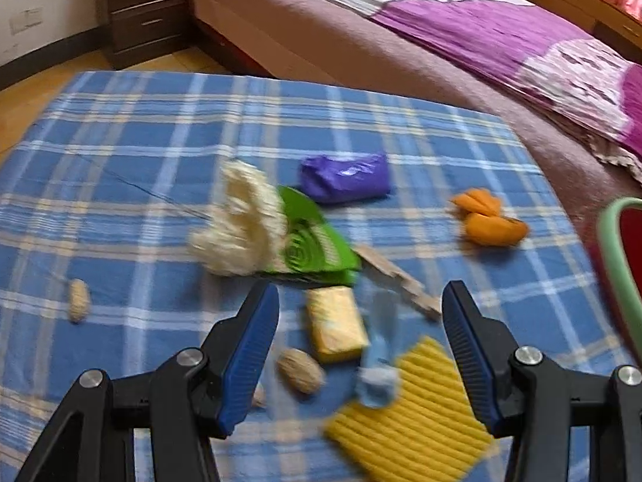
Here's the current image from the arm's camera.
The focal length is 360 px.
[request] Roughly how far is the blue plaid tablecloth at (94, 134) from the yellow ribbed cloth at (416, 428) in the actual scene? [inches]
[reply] Just about 13.8 in.
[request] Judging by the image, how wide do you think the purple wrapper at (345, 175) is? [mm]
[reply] Roughly 39 mm.
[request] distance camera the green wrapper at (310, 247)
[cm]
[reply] 24.1 cm.
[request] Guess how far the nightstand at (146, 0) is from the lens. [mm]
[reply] Somewhere near 1191 mm.
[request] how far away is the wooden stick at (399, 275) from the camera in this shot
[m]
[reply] Somewhere near 0.239 m.
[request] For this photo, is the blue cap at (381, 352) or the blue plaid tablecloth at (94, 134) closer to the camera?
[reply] The blue cap.
